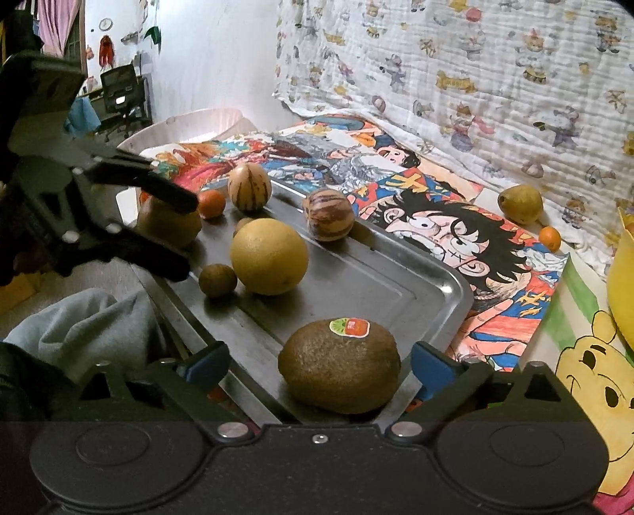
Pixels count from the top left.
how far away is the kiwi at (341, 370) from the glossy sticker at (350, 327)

0.9 inches

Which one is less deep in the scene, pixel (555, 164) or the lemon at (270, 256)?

The lemon at (270, 256)

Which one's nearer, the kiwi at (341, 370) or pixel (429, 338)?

The kiwi at (341, 370)

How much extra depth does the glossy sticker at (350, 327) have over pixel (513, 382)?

3.2 inches

